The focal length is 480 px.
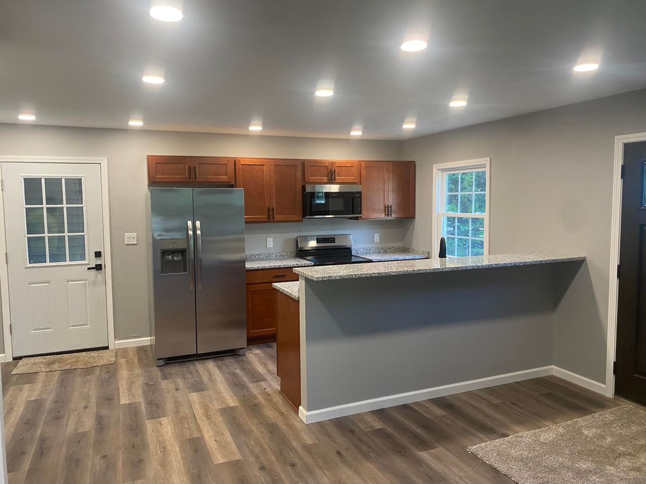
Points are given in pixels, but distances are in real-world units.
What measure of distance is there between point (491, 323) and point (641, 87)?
1.99 metres

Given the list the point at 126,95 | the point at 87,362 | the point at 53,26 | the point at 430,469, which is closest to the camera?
the point at 53,26

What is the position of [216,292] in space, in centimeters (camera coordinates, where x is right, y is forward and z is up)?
(-105, 470, -50)

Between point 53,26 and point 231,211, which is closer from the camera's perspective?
point 53,26

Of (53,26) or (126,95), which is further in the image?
(126,95)

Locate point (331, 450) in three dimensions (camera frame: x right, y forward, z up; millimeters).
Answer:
(54, 2896, -1269)

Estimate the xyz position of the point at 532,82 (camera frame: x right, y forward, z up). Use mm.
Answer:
(1354, 3084, 1034)

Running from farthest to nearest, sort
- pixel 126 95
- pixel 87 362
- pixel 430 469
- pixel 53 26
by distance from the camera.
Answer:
pixel 87 362, pixel 126 95, pixel 430 469, pixel 53 26

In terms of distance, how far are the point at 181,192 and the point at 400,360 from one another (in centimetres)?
250

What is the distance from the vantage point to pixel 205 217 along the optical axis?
181 inches

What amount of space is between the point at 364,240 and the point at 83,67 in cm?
407

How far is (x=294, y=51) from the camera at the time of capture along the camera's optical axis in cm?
243

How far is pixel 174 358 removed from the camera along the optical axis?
468 centimetres

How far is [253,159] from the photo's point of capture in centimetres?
520

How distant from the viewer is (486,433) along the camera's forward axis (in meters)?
3.08

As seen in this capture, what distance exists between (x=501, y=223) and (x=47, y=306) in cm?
455

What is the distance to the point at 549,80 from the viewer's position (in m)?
3.05

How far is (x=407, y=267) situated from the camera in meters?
3.27

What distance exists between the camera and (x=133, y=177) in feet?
16.3

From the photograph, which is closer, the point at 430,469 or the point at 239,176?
the point at 430,469

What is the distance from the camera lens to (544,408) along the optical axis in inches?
136

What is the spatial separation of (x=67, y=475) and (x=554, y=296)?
3.80 metres

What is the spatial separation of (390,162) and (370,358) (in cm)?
302
